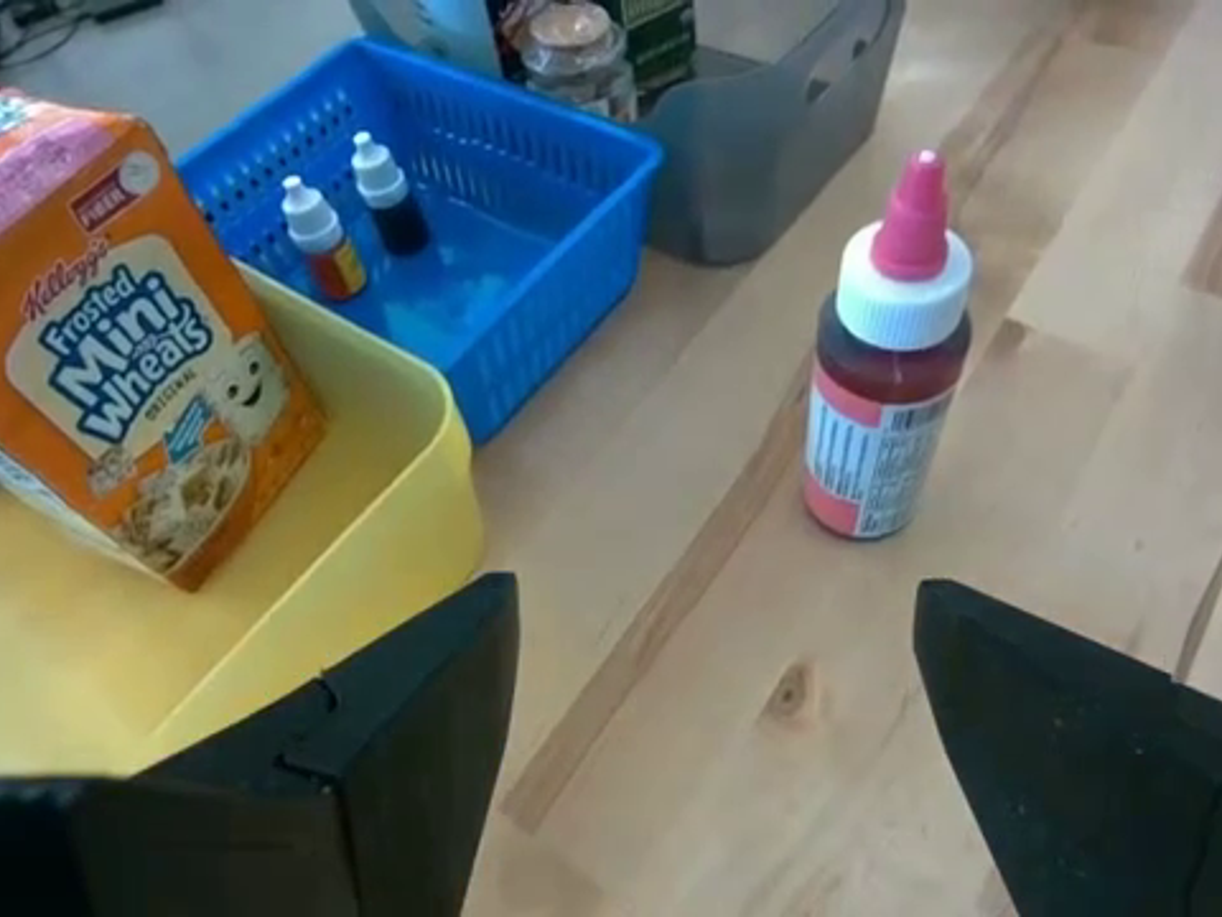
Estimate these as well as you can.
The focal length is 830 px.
Which sits in front relative to the camera, the blue tray at (530, 174) or the pink-capped bottle?
Answer: The pink-capped bottle.
How far should the jaws open to grab the pink-capped bottle?
Answer: Around 1.3 inches.
How far is it from the pink-capped bottle at (894, 327) over to the yellow tray at (80, 666)?
Answer: Around 9.9 inches.
The orange cereal box is how far from the camera?
Answer: Around 7.2 inches.
Please report the distance between the lens and the yellow tray at (80, 666).
Answer: Around 9.8 inches.
